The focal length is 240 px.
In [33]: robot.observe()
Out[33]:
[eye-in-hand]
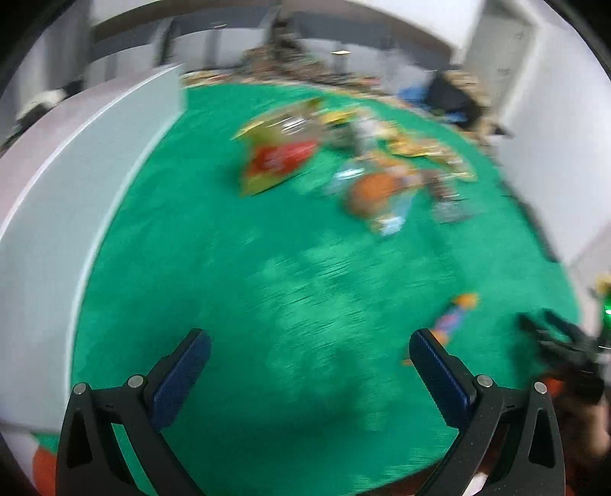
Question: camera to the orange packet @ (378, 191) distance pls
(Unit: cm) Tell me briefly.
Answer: About 22.4 cm.

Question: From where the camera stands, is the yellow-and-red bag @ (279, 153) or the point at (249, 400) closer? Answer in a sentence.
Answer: The point at (249, 400) is nearer the lens.

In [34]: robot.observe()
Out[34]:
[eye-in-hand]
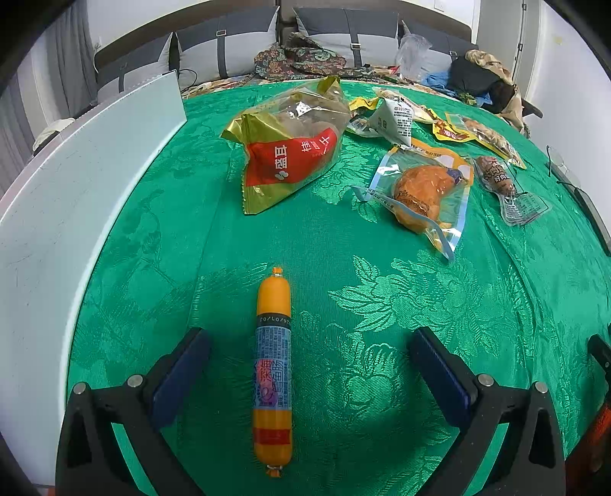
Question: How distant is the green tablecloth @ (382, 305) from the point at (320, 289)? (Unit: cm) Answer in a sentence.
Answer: It's about 3.4 cm.

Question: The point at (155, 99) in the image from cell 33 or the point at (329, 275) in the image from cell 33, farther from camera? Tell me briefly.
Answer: the point at (155, 99) in the image from cell 33

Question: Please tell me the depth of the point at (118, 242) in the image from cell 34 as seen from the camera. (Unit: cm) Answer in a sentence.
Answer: It's about 14.9 cm away.

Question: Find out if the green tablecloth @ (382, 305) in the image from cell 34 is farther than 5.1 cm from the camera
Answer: Yes.

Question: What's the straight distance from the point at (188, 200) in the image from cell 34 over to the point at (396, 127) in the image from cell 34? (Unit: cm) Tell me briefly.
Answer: ~20.4 cm

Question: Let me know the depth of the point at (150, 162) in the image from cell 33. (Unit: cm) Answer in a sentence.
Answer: It's roughly 21.7 cm from the lens.

